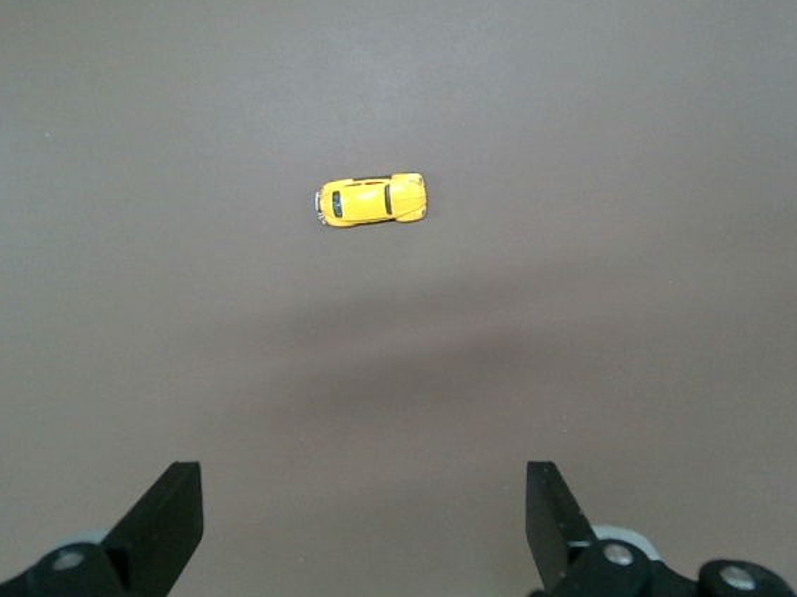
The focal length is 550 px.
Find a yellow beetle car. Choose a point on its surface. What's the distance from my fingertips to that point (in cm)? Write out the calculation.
Where the fingertips would meet: at (366, 470), depth ≈ 16.4 cm
Yellow beetle car: at (350, 202), depth ≈ 53.4 cm
Forward = object depth − fingertip depth = 53.4 − 16.4 = 37.0 cm
Right of the fingertips ≈ -3.9 cm
Down from the fingertips ≈ -12.0 cm
Straight-line distance = √(forward² + right² + down²) = √(37.0² + (-3.9)² + (-12.0)²) = 39.1 cm
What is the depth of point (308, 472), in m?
0.614
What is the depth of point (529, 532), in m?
0.152
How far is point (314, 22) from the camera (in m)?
0.535
